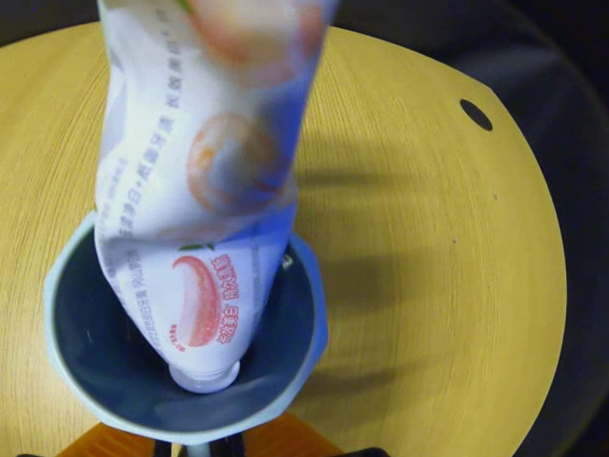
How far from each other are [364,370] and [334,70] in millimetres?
296

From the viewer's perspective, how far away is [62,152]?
0.160m

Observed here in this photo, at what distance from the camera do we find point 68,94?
18.1 cm

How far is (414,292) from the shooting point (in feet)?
0.652

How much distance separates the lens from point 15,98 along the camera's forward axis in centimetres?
16.4

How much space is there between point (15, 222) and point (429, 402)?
0.335 m

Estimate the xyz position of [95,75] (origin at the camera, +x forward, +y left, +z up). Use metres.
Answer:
(0.196, 0.173, 0.176)

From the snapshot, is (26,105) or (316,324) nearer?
(316,324)

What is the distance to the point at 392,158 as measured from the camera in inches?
9.35

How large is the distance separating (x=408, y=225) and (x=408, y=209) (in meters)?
0.015

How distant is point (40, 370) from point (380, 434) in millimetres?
231

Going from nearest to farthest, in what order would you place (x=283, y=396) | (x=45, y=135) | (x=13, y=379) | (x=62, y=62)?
(x=283, y=396), (x=13, y=379), (x=45, y=135), (x=62, y=62)

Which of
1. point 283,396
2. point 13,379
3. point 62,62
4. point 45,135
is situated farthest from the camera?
point 62,62

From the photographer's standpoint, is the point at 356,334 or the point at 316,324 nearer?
the point at 316,324

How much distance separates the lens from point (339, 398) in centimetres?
15.8

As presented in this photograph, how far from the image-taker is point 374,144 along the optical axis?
0.237 m

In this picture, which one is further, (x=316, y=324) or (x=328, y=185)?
(x=328, y=185)

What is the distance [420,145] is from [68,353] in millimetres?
295

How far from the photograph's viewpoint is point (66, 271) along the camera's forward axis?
0.196ft

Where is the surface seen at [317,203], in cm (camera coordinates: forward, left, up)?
(19.9, -0.9, 1.8)

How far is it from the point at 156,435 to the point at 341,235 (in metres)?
0.164

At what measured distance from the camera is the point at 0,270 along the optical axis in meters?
0.116

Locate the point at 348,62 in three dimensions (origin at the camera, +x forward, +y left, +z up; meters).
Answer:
(0.283, -0.068, 0.203)
